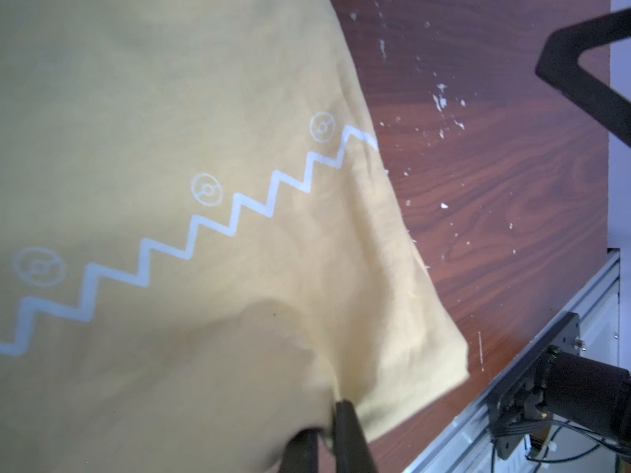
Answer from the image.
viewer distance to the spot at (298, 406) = 3.6in
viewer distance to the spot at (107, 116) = 3.8in
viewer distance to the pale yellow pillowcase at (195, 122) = 4.2in
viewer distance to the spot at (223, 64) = 4.4in
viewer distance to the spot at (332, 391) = 3.8in
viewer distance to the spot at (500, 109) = 9.3in
